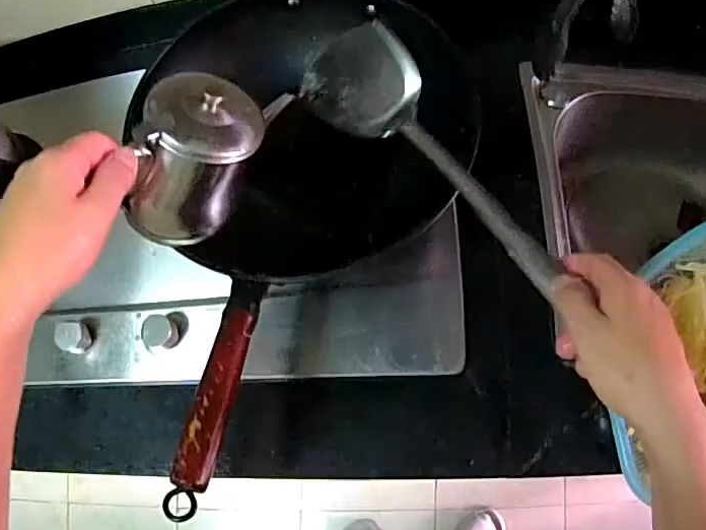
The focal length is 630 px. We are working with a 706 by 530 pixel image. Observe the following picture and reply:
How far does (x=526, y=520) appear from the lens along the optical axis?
1.224 metres

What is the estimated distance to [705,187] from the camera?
2.700 ft

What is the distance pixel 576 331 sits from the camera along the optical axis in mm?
369

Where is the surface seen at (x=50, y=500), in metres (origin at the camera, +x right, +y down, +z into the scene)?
(-0.755, 0.573, 1.346)

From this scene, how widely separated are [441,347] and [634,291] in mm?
304

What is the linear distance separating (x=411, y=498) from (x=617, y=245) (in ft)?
2.428

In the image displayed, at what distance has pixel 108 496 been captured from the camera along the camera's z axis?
134.1 centimetres

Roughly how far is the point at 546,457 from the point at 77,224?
50.8 centimetres

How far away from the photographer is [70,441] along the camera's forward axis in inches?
25.71

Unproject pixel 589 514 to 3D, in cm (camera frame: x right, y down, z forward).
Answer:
(54.5, 52.3, 123.7)

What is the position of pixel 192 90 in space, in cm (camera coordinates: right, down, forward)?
(-10.1, -11.9, 39.5)

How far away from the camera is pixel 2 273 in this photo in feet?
1.013

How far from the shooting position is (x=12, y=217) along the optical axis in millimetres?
326

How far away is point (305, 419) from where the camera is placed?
2.064 ft

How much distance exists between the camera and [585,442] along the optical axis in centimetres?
61.3
